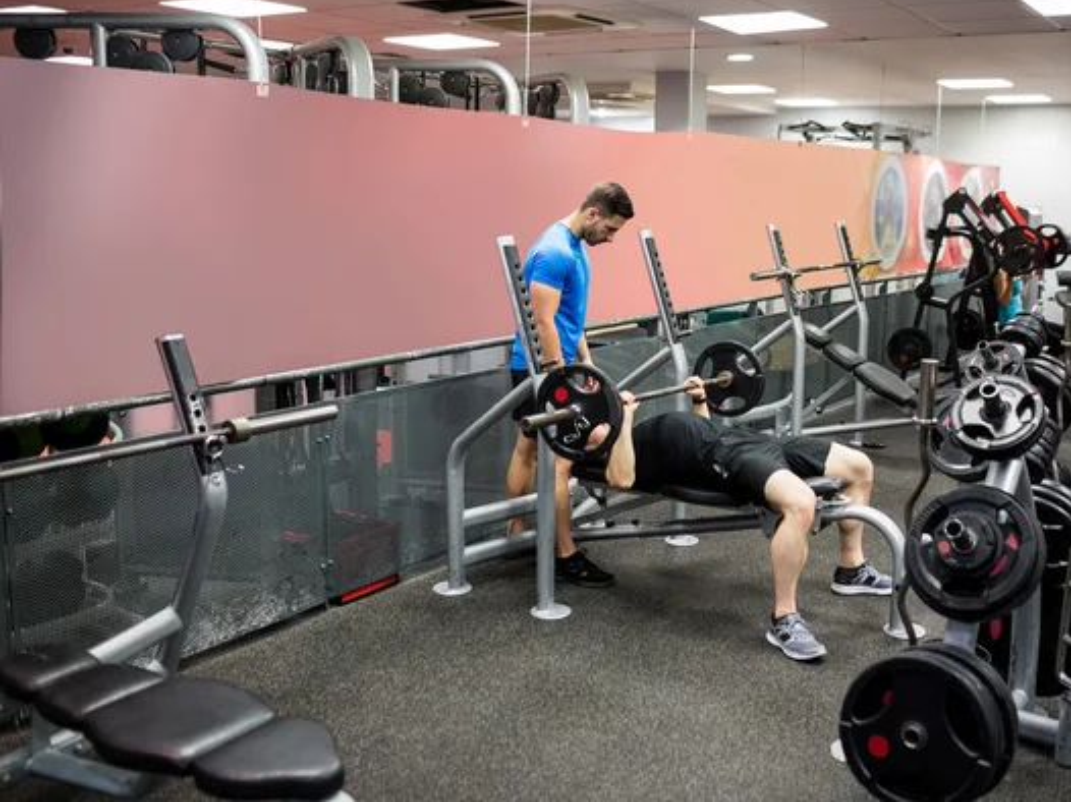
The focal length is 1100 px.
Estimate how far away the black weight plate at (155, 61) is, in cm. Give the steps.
Edge pixels: (132, 61), (174, 66)
True span ≈ 15.5 cm
Apparent span = sqrt((174 - 132)^2 + (66 - 61)^2) = 42 px
Distance from the camera = focal length * true span / apparent span = 1100 * 15.5 / 42 = 406.0 cm
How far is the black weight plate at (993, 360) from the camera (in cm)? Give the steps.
Edge pixels: (959, 360), (1025, 360)
True span ≈ 22.5 cm
Apparent span = 1025 - 959 = 66 px
Distance from the camera = focal length * true span / apparent span = 1100 * 22.5 / 66 = 375.0 cm
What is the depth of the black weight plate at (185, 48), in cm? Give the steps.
Edge pixels: (161, 45), (204, 45)
True span ≈ 16.8 cm
Apparent span = 204 - 161 = 43 px
Distance from the camera = focal length * true span / apparent span = 1100 * 16.8 / 43 = 429.8 cm
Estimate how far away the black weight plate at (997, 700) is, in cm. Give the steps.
Edge pixels: (938, 640), (986, 795)
True span ≈ 27.9 cm
Apparent span = sqrt((986 - 938)^2 + (795 - 640)^2) = 162 px
Distance from the camera = focal length * true span / apparent span = 1100 * 27.9 / 162 = 189.4 cm
